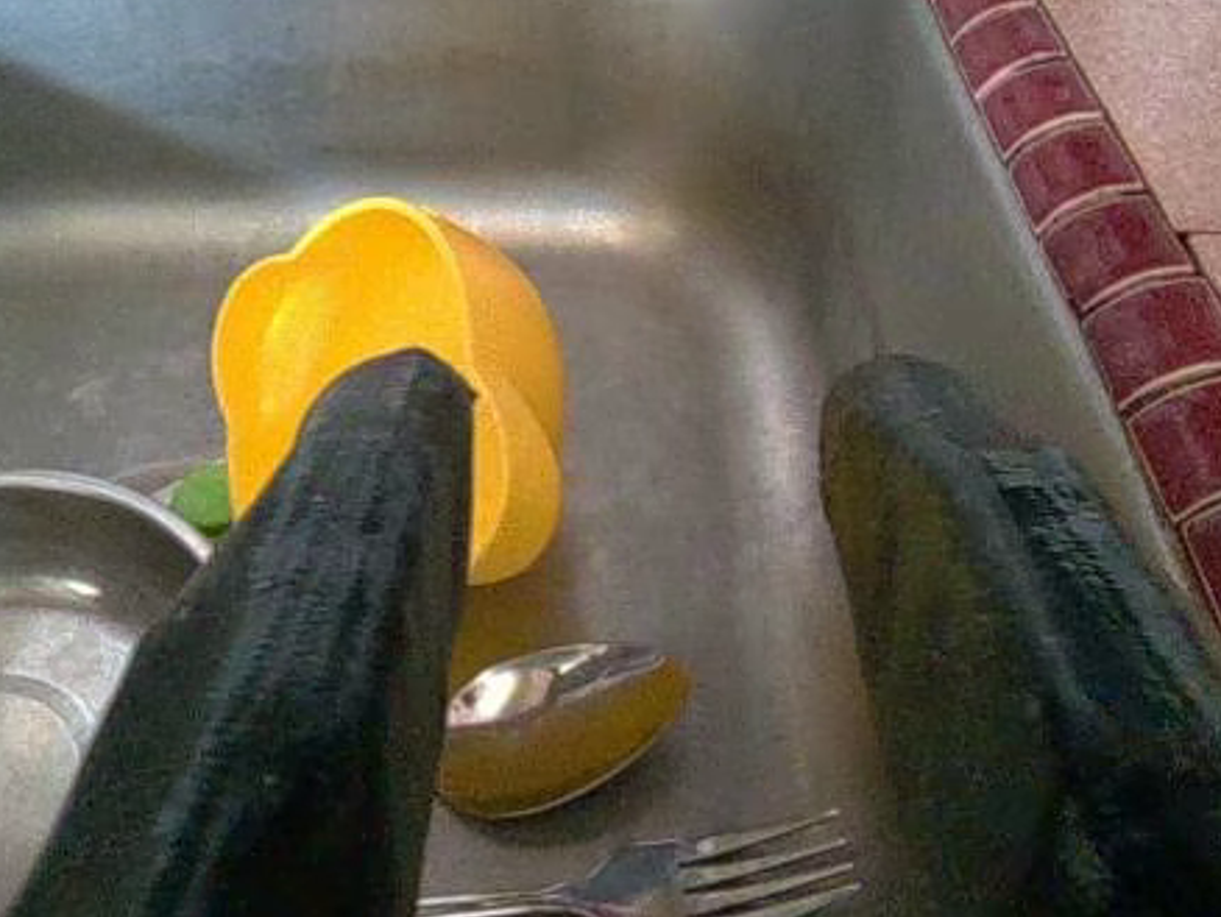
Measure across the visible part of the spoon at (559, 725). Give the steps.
True size ≈ 3.3 cm
Opposite edges: (537, 653), (581, 795)
Size in the image = sqrt((581 - 537)^2 + (795 - 653)^2) = 149 px
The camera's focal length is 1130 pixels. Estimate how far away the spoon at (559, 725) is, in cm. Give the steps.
Depth = focal length * true size / size in the image = 1130 * 3.3 / 149 = 25.0 cm
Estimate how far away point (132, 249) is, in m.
0.394
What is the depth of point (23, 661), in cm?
29.5
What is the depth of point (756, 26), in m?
0.320
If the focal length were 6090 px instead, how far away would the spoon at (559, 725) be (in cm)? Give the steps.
Depth = focal length * true size / size in the image = 6090 * 3.3 / 149 = 134.9 cm
